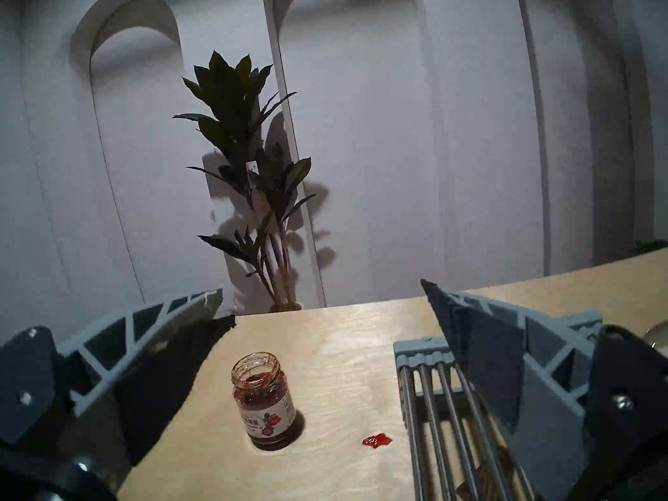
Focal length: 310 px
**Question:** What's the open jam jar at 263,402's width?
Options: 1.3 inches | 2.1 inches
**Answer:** 2.1 inches

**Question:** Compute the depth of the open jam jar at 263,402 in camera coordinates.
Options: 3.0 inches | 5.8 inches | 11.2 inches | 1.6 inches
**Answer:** 11.2 inches

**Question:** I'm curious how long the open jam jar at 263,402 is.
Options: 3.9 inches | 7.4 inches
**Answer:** 3.9 inches

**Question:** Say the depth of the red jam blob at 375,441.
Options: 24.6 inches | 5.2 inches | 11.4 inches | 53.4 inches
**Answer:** 11.4 inches

